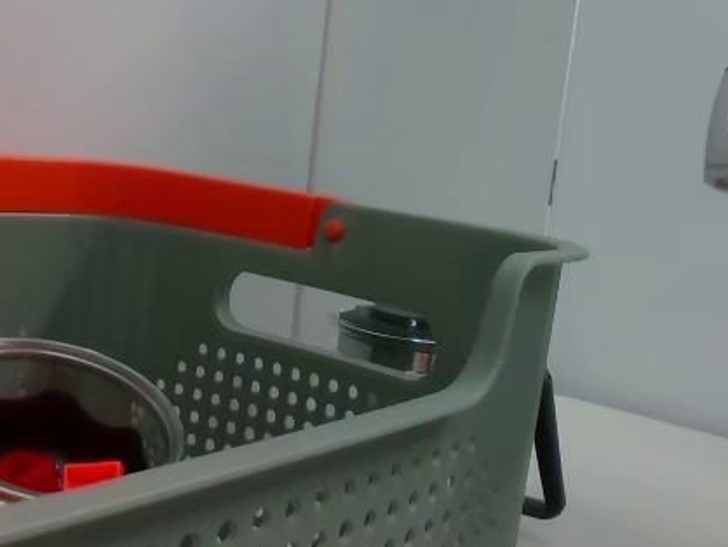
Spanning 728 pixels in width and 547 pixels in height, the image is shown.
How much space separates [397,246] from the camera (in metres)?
0.41

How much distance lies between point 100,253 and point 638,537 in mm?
360

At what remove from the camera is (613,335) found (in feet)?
3.12

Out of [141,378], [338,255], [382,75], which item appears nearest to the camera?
[141,378]

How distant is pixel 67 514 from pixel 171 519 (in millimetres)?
30

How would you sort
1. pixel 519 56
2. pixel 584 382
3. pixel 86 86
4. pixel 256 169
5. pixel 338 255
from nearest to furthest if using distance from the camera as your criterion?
pixel 338 255
pixel 86 86
pixel 256 169
pixel 519 56
pixel 584 382

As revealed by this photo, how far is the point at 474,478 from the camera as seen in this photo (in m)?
0.31

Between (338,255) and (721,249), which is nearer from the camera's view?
(338,255)

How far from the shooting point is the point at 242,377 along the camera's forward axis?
1.496ft

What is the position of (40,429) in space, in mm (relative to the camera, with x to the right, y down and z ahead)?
(-102, 49, 345)

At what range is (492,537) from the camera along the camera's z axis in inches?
12.85

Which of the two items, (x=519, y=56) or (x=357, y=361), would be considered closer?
(x=357, y=361)

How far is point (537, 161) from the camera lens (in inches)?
36.40

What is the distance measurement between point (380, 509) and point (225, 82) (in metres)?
0.36

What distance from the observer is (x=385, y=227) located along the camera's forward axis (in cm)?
41.2

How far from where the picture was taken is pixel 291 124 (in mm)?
626

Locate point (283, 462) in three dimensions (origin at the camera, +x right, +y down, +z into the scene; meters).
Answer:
(-0.016, 0.039, 0.219)

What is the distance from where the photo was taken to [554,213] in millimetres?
974

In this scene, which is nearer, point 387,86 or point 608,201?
point 387,86

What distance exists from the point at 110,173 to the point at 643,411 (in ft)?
2.01

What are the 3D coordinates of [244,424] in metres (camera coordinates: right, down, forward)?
(-0.050, 0.064, 0.454)

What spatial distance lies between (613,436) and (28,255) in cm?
52.8

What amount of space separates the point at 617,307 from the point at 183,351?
0.57m
